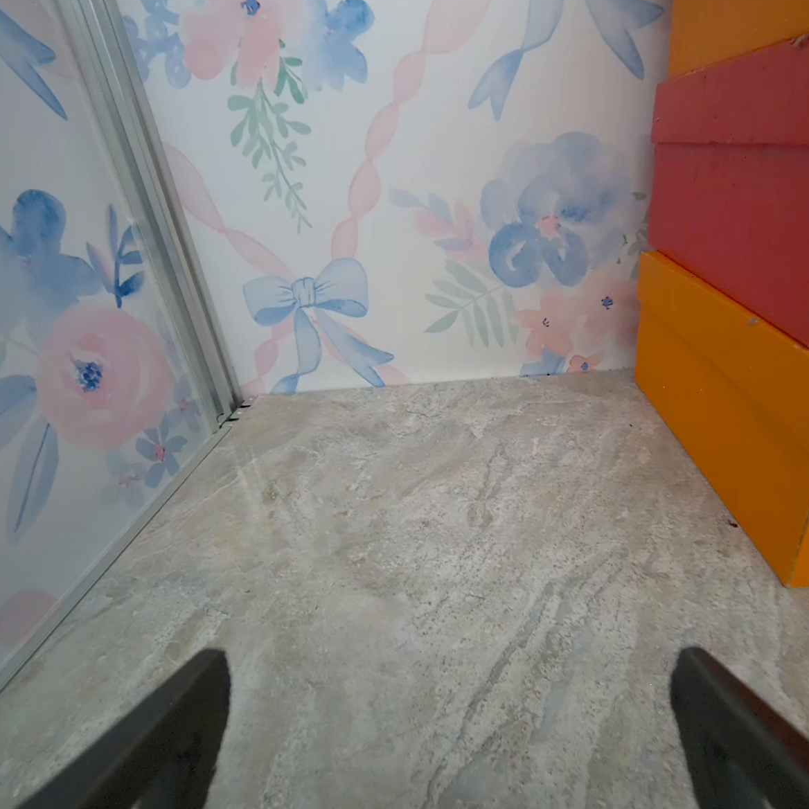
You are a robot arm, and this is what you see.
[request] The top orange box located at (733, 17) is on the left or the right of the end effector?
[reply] right
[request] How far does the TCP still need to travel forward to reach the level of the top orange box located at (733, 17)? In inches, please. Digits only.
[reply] 9.8
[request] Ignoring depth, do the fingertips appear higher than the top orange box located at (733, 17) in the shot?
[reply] no
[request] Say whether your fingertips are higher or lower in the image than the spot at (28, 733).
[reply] higher
